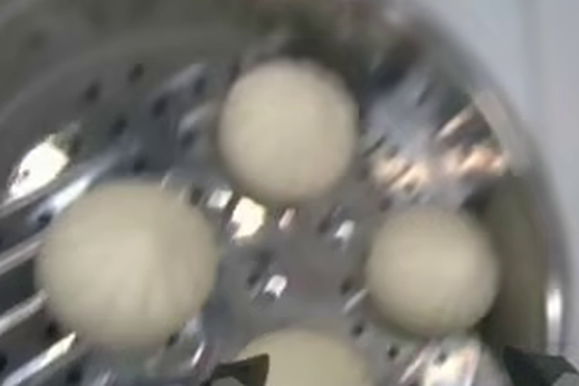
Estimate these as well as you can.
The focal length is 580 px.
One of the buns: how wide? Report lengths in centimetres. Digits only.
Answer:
7.1
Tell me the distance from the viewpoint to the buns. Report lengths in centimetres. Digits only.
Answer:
23.4
